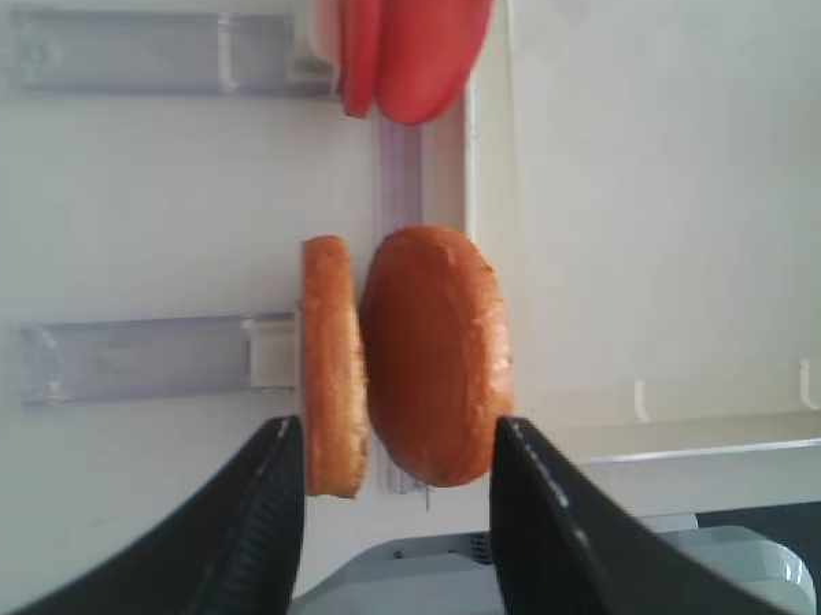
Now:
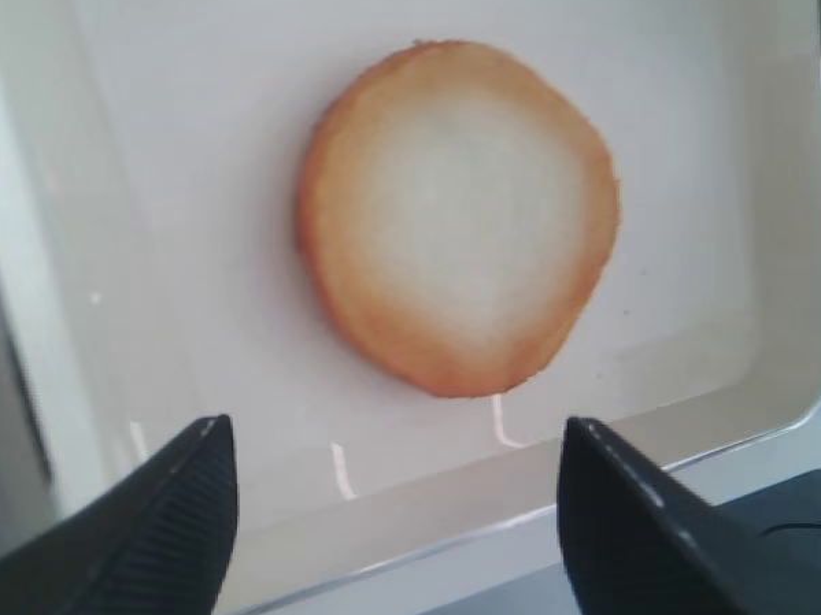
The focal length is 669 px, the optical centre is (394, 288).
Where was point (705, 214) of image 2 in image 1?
out of view
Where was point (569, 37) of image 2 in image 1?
[782, 155]
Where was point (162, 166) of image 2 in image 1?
[533, 212]
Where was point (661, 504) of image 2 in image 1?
on the gripper
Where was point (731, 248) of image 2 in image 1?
out of view
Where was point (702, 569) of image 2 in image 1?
on the gripper
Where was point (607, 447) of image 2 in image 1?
on the gripper
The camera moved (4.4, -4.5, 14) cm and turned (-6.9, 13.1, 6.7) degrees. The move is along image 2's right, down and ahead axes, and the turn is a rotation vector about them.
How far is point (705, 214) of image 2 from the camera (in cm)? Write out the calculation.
In image 1: out of view, so can't triangulate
Depth by eye ≈ 23.3 cm
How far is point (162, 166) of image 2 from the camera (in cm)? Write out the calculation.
In image 1: (533, 212)
Lens distortion: small
With the camera's turn undone = (533, 212) rotated by (6.9, -13.1, -6.7) degrees = (365, 124)
Shift in x = 365 − 162 = 203 px
Pixels from centre = 365 − 394 = -29 px
Depth = (focal length × move right − pixels from centre × move ahead) ÷ shift = (669 × 4.4 − (-29) × 14) ÷ 203 = (2943.6 − (-406)) ÷ 203 = 3349.6 ÷ 203 = 16.5 cm
